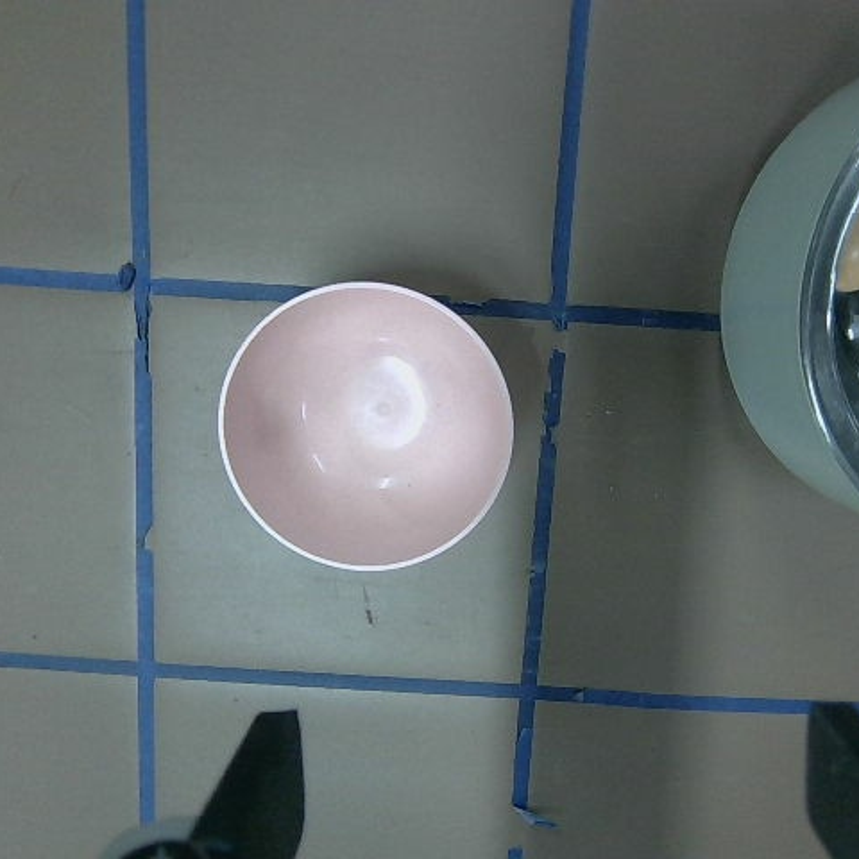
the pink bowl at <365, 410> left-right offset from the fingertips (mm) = 81 to the left
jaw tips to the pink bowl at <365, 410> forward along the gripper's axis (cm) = 32.1
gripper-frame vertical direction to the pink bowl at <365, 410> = up
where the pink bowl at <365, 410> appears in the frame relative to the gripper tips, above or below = above
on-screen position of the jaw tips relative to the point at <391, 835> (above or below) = above
